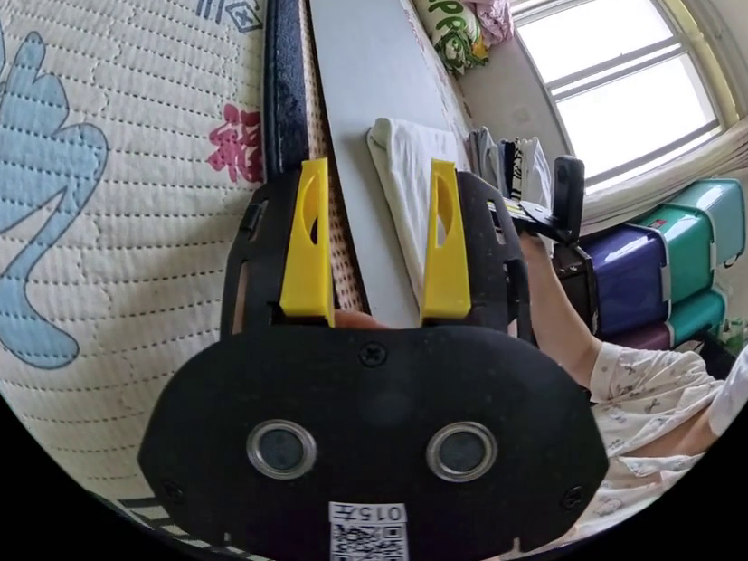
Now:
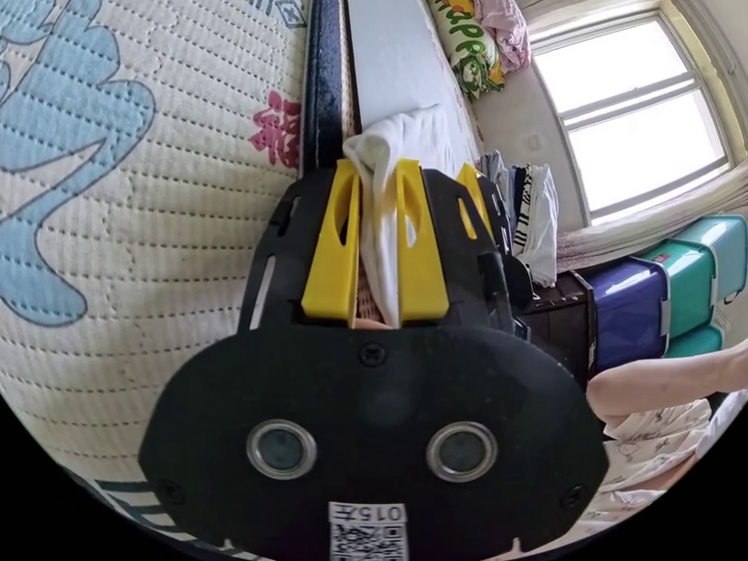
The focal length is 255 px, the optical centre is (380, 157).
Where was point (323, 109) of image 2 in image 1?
[284, 114]
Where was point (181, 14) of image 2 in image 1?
[123, 42]
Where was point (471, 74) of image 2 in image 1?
[454, 51]
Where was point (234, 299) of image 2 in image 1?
[210, 321]
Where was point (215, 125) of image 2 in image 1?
[169, 152]
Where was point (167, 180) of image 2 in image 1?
[129, 217]
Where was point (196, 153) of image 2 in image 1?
[154, 184]
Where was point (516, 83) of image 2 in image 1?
[501, 56]
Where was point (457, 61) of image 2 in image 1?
[438, 38]
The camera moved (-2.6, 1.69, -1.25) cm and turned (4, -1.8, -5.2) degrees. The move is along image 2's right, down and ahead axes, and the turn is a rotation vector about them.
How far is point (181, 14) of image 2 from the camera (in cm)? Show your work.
Same point in image 1: (123, 42)
Lens distortion: too large to triangulate
Estimated depth ≈ 14.6 cm
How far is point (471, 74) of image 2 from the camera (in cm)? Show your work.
Same point in image 1: (454, 51)
Lens distortion: too large to triangulate
Estimated depth ≈ 216.5 cm
